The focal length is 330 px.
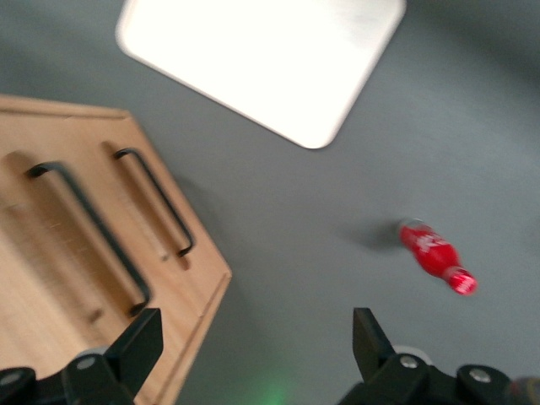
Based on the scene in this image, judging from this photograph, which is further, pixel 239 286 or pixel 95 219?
pixel 239 286

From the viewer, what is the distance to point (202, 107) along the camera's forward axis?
54.3 centimetres

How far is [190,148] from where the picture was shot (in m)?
0.56

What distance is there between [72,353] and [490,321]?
0.67m

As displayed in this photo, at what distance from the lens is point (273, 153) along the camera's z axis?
0.55 meters

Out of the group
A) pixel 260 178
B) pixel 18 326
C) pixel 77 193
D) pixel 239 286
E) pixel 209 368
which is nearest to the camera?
pixel 18 326

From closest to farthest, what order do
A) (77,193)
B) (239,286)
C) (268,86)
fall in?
(77,193), (268,86), (239,286)

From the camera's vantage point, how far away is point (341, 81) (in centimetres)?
51.8

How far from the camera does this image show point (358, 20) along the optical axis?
1.622 feet

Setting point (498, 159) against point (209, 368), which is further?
point (209, 368)

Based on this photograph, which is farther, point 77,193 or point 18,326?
point 77,193

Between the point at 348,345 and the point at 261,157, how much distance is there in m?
0.40

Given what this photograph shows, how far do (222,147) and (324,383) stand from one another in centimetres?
51.3

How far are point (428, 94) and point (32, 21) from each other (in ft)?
2.14

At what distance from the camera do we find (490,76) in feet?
1.64

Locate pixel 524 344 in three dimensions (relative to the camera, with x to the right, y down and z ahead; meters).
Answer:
(0.470, 0.267, 0.605)

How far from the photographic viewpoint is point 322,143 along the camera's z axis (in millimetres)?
541

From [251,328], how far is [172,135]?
1.298 ft

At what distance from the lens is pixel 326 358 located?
0.64 meters

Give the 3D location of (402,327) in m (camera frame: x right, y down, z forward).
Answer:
(0.244, 0.238, 0.615)

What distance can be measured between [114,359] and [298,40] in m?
0.51

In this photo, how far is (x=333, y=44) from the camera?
50.5 centimetres

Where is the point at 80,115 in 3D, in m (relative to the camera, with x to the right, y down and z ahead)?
(-0.252, -0.114, 0.420)
